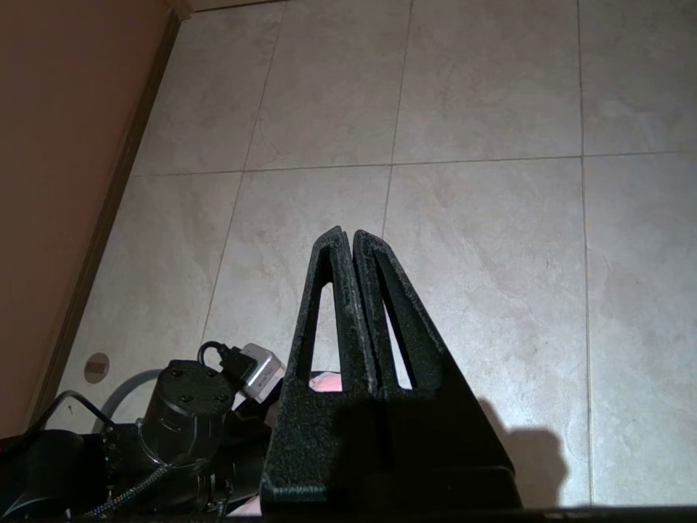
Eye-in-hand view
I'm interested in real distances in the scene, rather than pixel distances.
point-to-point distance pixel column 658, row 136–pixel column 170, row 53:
99.0 cm
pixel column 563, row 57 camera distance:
77.8 cm
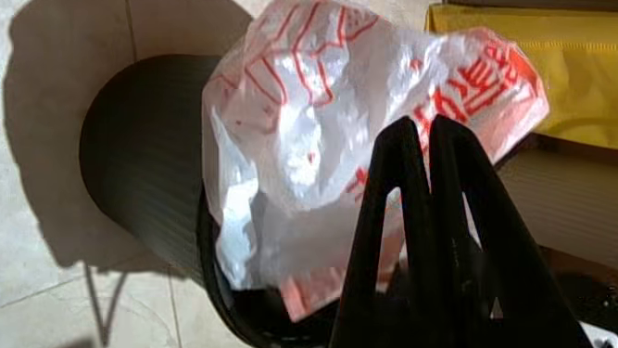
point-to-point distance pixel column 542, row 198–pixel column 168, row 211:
60.1 cm
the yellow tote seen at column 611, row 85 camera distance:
73.2 cm
